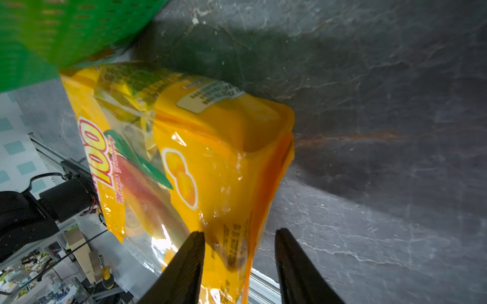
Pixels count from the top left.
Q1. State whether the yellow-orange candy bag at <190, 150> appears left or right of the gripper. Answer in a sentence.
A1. To grasp the yellow-orange candy bag at <190, 150>, the jaws have to slide left.

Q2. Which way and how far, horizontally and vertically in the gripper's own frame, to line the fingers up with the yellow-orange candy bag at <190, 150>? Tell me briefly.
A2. It's 2.3 centimetres to the left and 5.2 centimetres up.

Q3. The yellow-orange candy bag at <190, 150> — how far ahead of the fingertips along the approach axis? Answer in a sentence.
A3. Moving straight along its axis, the tool tip reaches the level of the yellow-orange candy bag at <190, 150> after 0.6 centimetres.

